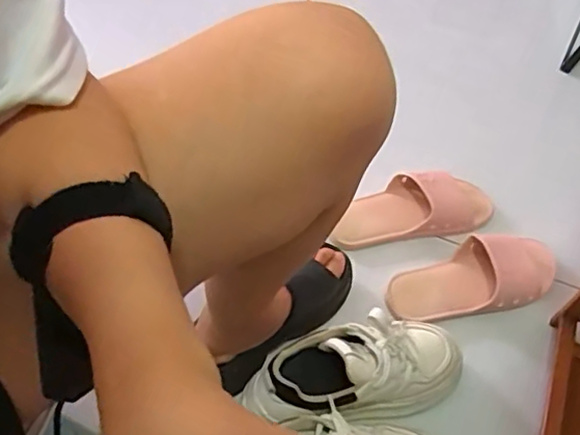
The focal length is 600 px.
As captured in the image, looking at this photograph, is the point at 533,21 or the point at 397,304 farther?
the point at 533,21

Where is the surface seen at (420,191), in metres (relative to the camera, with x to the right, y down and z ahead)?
(0.189, -0.038, 0.860)

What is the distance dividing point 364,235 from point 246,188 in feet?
1.691

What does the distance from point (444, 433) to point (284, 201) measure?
536mm

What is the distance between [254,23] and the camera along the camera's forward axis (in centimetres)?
31.4

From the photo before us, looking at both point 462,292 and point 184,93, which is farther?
point 462,292

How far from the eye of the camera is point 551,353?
753 mm

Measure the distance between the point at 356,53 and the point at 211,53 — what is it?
0.077 metres

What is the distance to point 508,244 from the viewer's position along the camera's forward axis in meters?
0.789

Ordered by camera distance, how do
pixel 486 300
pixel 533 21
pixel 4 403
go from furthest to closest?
pixel 533 21 → pixel 486 300 → pixel 4 403

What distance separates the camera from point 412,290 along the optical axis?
0.779 m

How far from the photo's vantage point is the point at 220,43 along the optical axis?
0.314m

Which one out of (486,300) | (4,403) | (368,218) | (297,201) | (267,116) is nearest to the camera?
(267,116)

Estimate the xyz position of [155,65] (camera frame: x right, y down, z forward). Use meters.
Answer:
(-0.074, -0.083, 0.324)

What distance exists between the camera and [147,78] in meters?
0.323

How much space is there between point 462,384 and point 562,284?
21.4 centimetres

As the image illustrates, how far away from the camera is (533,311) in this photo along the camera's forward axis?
0.785 meters

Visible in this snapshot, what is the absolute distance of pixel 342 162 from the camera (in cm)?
32.7

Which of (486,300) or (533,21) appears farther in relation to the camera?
(533,21)

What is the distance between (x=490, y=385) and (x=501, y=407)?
2.8 cm

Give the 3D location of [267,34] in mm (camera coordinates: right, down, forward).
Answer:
(-12, -95, 308)

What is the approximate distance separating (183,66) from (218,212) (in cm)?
8.1

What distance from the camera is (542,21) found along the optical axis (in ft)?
4.360
